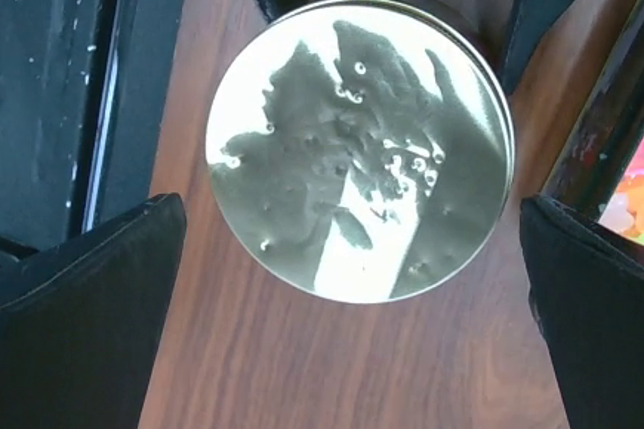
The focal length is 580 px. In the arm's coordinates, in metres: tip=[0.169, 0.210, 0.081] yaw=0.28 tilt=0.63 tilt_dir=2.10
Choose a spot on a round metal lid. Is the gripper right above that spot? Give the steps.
Round metal lid: pixel (360, 126)
Going straight down, the gripper lands at: (352, 197)
Gap right in the picture ≈ 0.002 m
Gap up in the picture ≈ 0.019 m
Picture right, in the arm's axes = (cos(yaw), sin(yaw)) = (cos(0.28), sin(0.28)) = (0.961, 0.276)
Picture up, in the arm's axes = (-sin(yaw), cos(yaw)) = (-0.276, 0.961)
Move = gap right × picture right + gap up × picture up = 0.002 × (0.961, 0.276) + 0.019 × (-0.276, 0.961) = (-0.003, 0.019) m
Target = tip + move = (0.169, 0.210) + (-0.003, 0.019) = (0.166, 0.229) m
Length of the move = √((-0.003)² + 0.019²) = 0.019 m
Lined up (within 0.02 m)? 0.019 < 0.02, so yes
